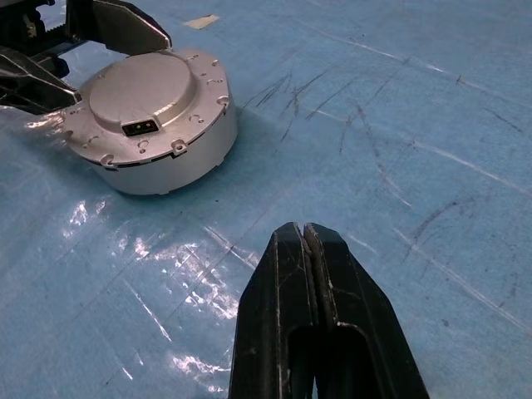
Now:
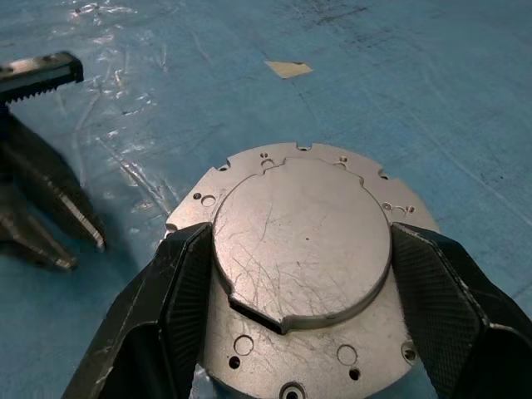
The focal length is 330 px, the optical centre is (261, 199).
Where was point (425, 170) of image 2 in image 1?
[313, 49]
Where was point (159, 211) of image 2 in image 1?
hidden
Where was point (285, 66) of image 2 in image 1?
[198, 21]
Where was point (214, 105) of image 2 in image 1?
hidden
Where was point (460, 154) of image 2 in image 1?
[335, 32]
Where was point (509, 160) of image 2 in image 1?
[368, 24]
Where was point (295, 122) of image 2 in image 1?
[217, 52]
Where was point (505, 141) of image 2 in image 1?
[364, 15]
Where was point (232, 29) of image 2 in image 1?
[150, 10]
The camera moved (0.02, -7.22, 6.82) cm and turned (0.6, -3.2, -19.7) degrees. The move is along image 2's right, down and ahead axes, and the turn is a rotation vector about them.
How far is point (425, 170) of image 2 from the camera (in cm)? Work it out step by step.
Match in image 1: (313, 49)
Lens distortion: small
With the camera's turn undone = (313, 49) rotated by (-0.6, 3.2, 19.7) degrees = (379, 81)
Parallax in y = 81 − 170 = -89 px
Pixels from centre = 81 − 199 = -118 px
Depth = (focal length × move down − pixels from centre × move ahead) ÷ parallax = (330 × (-7.22) − (-118) × 6.82) ÷ (-89) = (-2382.6 − (-804.76)) ÷ (-89) = -1577.84 ÷ (-89) = 17.7 cm
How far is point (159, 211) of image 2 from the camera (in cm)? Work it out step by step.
Match in image 1: hidden, so can't triangulate
Estimated depth ≈ 16.1 cm
